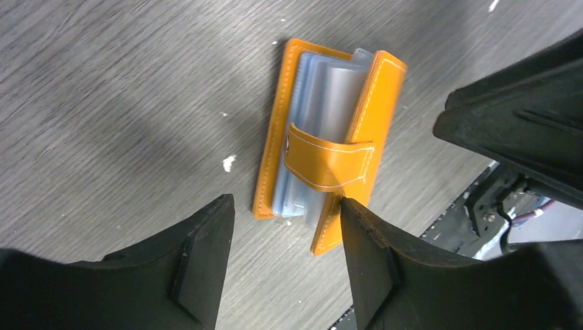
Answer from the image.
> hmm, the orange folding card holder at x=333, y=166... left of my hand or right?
right
